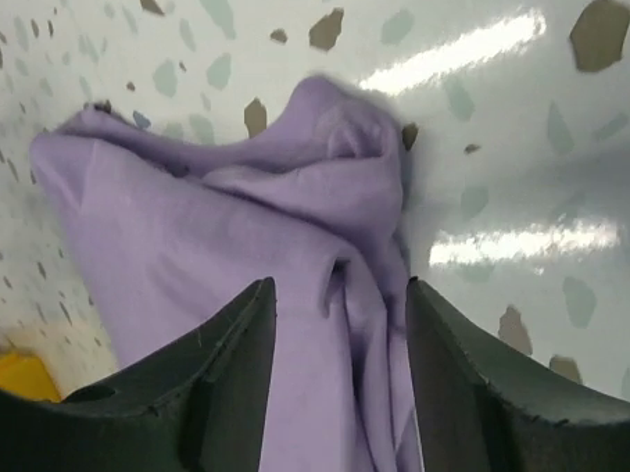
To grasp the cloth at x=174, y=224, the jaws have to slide left.
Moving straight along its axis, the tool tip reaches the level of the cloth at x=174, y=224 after 2.7 inches.
